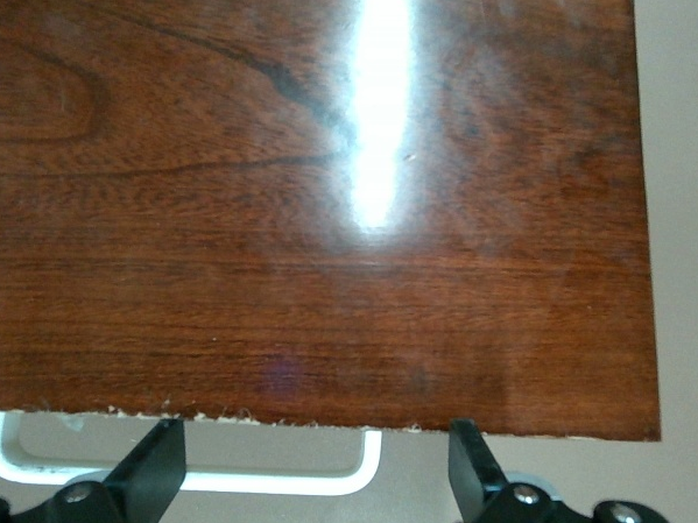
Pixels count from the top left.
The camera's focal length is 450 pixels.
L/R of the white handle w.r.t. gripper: Left.
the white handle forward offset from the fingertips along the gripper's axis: 2.2 centimetres.
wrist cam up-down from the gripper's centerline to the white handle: 1.7 centimetres down.
